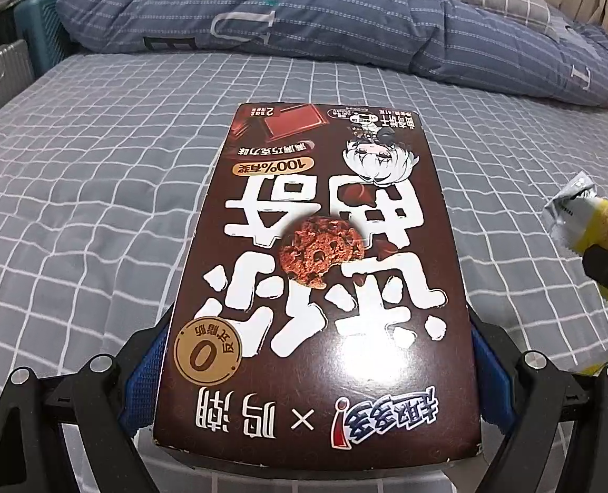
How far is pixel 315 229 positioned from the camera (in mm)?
106

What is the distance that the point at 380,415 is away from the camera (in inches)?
2.93

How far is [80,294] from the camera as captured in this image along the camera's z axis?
0.718 feet

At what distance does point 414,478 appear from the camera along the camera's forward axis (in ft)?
0.51

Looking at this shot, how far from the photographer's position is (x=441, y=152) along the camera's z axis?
16.31 inches

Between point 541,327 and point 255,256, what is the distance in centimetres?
27.0

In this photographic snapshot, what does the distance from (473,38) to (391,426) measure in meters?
0.81

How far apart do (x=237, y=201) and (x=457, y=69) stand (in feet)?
2.46

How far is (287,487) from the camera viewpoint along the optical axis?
151 millimetres

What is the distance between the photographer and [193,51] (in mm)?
668

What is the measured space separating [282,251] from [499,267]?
0.854 feet

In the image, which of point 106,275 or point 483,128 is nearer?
point 106,275

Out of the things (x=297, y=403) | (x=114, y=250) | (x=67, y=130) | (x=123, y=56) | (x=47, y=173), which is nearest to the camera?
(x=297, y=403)

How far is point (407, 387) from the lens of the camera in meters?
0.08

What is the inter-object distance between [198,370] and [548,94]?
1.04m

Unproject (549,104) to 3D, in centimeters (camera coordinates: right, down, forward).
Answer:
(74.3, -40.9, 70.0)

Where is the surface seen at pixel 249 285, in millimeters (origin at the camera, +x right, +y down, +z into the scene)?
(-16, 12, 96)

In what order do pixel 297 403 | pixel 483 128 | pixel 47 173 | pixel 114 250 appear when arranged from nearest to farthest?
pixel 297 403
pixel 114 250
pixel 47 173
pixel 483 128

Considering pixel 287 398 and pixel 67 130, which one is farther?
pixel 67 130

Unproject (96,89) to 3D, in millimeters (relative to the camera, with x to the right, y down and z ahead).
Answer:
(-435, -310, 511)

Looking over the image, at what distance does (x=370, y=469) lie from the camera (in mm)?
66

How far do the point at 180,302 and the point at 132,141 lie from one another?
37.8 cm

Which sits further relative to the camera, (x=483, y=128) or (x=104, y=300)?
(x=483, y=128)
